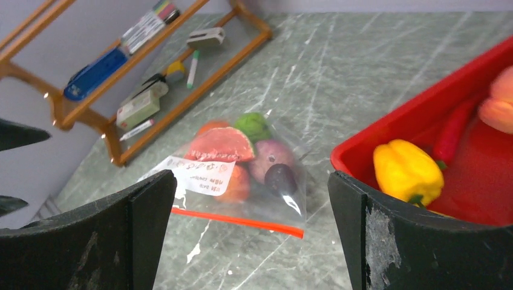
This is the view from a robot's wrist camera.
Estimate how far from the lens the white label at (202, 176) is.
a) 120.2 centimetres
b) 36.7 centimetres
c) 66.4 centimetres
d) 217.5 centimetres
b
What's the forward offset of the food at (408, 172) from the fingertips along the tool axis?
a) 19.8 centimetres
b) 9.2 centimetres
b
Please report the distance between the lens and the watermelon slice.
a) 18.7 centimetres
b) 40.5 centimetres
b
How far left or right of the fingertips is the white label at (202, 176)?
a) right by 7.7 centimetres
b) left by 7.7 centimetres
b
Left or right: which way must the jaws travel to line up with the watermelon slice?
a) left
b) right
a
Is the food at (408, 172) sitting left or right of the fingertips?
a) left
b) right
b
